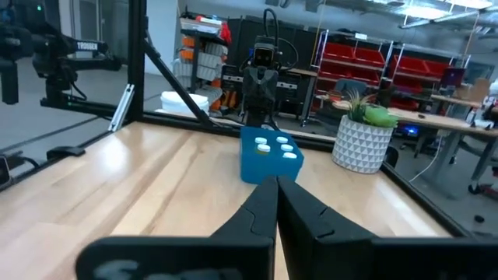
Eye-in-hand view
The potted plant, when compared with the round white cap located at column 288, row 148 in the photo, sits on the right.
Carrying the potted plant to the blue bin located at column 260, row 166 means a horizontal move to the left in the frame.
